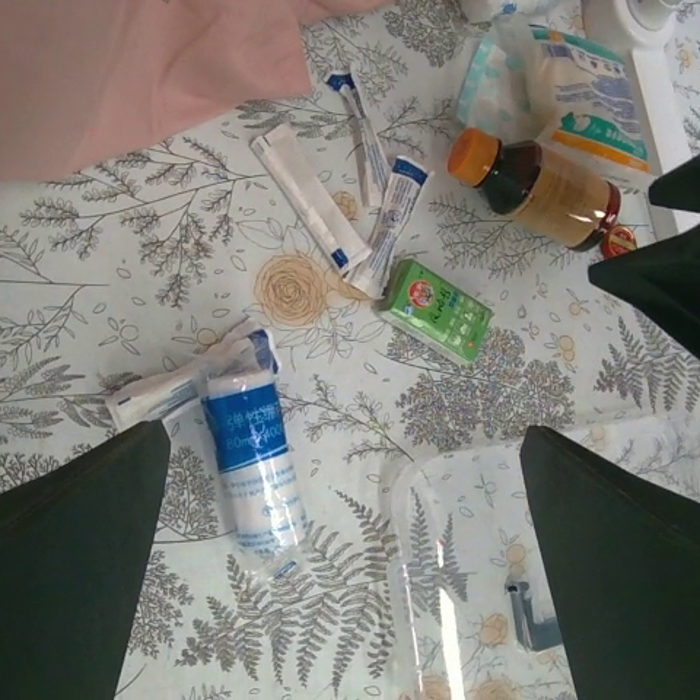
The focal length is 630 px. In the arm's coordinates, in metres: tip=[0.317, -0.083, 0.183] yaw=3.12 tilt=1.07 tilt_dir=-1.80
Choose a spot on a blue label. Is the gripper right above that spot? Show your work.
Blue label: at (242, 414)
Where the gripper would land: (234, 444)
Error right in the image ≈ 0.003 m
Error up in the image ≈ 0.013 m
Image right, in the arm's axes = (cos(yaw), sin(yaw)) = (cos(3.12), sin(3.12)) = (-1.000, 0.022)
Image up, in the arm's axes = (-sin(yaw), cos(yaw)) = (-0.022, -1.000)
Move = error right * image right + error up * image up = 0.003 * (-1.000, 0.022) + 0.013 * (-0.022, -1.000) = (-0.003, -0.013) m
Target = tip + move = (0.317, -0.083) + (-0.003, -0.013) = (0.314, -0.096) m
Length of the move = sqrt((-0.003)^2 + (-0.013)^2) = 0.013 m
Lined up (within 0.02 m)? 0.013 < 0.02, so yes
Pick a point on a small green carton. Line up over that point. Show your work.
Small green carton: at (428, 306)
Where the gripper would land: (234, 444)
Error right in the image ≈ 0.103 m
Error up in the image ≈ 0.075 m
Image right, in the arm's axes = (cos(yaw), sin(yaw)) = (cos(3.12), sin(3.12)) = (-1.000, 0.022)
Image up, in the arm's axes = (-sin(yaw), cos(yaw)) = (-0.022, -1.000)
Move = error right * image right + error up * image up = 0.103 * (-1.000, 0.022) + 0.075 * (-0.022, -1.000) = (-0.105, -0.073) m
Target = tip + move = (0.317, -0.083) + (-0.105, -0.073) = (0.212, -0.156) m
Length of the move = sqrt((-0.105)^2 + (-0.073)^2) = 0.128 m
Already lined up (within 0.02 m)? 0.128 >= 0.02, so no
